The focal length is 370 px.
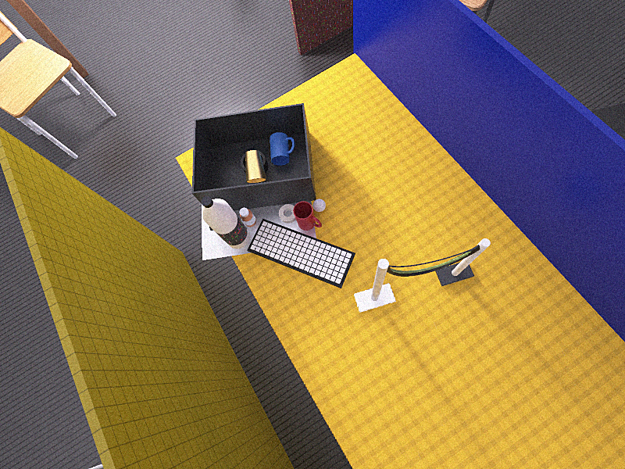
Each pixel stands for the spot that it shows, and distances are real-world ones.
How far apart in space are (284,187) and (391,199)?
386mm

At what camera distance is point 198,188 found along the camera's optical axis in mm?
1282

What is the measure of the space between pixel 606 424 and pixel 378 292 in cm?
72.4

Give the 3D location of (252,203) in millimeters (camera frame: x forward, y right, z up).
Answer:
(1349, -216, 112)

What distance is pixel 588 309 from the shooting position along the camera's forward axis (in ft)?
3.746

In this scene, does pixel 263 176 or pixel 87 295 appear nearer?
pixel 87 295

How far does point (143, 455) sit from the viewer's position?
0.797m

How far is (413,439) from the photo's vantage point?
1.074 metres

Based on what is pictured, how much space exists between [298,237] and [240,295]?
0.861m

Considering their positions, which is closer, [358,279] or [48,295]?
[48,295]

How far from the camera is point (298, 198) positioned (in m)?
1.340

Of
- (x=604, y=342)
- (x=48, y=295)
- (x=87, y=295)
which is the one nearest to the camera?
(x=48, y=295)

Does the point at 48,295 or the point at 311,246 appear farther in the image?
the point at 311,246

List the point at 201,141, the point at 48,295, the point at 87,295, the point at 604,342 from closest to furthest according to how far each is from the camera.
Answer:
the point at 48,295
the point at 87,295
the point at 604,342
the point at 201,141

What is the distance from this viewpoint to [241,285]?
6.718 ft

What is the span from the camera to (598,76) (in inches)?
88.78

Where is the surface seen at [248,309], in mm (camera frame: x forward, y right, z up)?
(1997, -341, -404)

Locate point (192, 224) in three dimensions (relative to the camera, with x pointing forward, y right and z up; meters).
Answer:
(2.208, -0.711, 0.058)

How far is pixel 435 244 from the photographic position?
1264 mm

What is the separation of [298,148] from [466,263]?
748mm

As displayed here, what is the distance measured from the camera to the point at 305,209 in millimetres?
1309

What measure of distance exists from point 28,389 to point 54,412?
0.675 feet

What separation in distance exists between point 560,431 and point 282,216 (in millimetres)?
1054
